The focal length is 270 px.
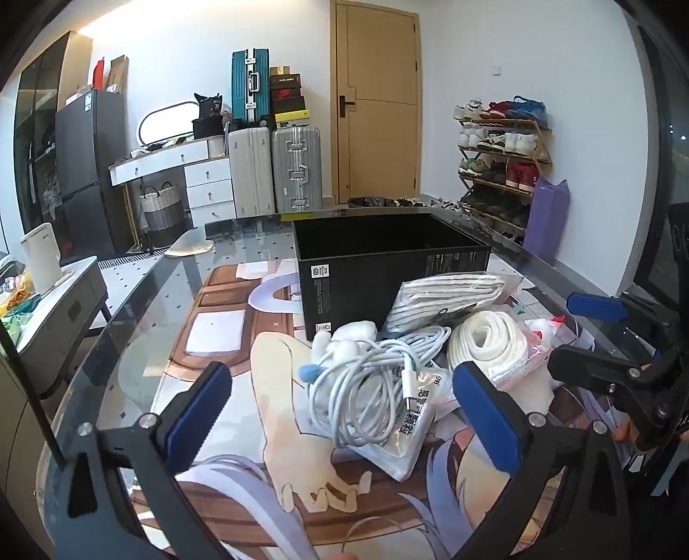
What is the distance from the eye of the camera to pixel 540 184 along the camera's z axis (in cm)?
103.5

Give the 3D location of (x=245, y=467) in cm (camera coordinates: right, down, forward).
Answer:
(-5.8, 10.7, 12.2)

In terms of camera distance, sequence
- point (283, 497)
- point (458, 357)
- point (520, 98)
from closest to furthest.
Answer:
point (283, 497)
point (458, 357)
point (520, 98)

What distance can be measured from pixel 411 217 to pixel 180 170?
2.214 meters

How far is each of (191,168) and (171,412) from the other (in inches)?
76.90

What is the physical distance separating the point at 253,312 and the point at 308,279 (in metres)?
0.094

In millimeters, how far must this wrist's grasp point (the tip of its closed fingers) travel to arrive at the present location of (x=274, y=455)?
78

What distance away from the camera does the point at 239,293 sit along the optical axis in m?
0.289

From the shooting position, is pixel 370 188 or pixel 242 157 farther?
pixel 370 188

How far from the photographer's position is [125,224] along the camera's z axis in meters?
1.571

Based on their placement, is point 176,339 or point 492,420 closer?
point 492,420

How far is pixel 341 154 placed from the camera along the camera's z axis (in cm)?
219.9

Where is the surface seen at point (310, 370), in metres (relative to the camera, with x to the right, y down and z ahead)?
(-0.017, 0.043, 0.130)

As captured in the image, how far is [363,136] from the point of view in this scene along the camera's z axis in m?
2.165

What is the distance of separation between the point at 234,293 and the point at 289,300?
0.070 m

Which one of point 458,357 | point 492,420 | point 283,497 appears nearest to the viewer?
point 492,420

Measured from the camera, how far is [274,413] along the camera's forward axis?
0.160 meters

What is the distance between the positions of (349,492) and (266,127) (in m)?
1.939

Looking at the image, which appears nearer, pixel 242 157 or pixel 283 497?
pixel 283 497

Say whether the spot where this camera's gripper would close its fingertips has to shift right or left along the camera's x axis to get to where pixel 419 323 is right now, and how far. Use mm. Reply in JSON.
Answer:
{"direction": "right", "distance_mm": 55}

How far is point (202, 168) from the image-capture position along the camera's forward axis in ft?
5.023

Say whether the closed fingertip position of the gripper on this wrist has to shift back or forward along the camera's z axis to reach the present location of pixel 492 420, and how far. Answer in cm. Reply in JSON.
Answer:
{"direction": "back", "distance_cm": 5.8}

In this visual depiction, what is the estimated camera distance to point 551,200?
3.275ft

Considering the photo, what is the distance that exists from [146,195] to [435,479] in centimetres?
212.1

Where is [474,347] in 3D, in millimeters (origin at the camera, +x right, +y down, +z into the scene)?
(94, 43, 170)

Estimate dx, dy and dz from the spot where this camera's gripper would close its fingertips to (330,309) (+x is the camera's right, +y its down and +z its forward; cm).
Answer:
(-1.0, -1.6, 8.5)

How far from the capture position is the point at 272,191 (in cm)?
176.3
